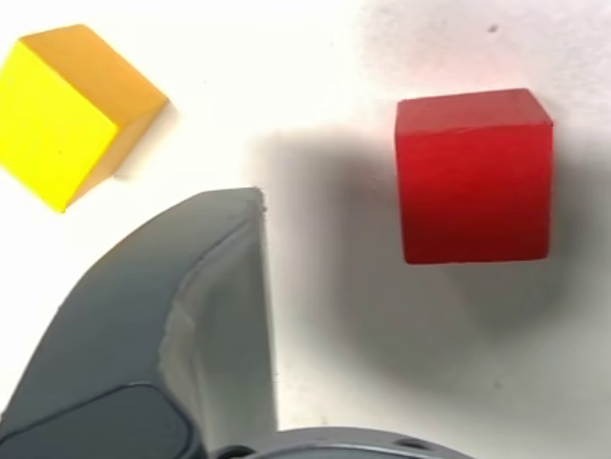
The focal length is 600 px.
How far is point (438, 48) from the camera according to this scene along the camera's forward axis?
0.19 m

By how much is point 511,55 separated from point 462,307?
91 millimetres

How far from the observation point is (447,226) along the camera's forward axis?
0.563ft

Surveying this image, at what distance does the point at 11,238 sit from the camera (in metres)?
0.25

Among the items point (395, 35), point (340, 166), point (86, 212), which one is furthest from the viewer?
point (86, 212)

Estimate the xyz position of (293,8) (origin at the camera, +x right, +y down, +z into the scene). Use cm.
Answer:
(-0.4, -7.0, 19.1)

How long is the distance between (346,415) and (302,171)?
11.2 centimetres

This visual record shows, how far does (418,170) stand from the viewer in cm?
16.6

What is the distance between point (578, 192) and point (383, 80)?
74mm

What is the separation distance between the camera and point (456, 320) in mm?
230

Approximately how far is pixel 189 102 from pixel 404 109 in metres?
0.07

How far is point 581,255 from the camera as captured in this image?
211 mm

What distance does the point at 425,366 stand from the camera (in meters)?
0.24

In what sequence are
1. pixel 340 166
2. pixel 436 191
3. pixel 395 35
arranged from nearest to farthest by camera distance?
pixel 436 191
pixel 395 35
pixel 340 166

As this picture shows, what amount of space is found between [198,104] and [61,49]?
0.162ft

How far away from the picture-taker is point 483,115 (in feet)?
0.56

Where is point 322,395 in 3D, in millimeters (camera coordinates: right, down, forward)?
(7, 72, 256)

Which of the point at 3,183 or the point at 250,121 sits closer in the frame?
the point at 250,121

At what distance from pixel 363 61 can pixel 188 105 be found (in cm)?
6.3

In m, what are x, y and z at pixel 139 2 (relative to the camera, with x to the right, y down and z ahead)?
(-0.056, -0.076, 0.198)

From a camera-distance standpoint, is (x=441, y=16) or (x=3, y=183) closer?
(x=441, y=16)

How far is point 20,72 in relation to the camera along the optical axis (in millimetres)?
171
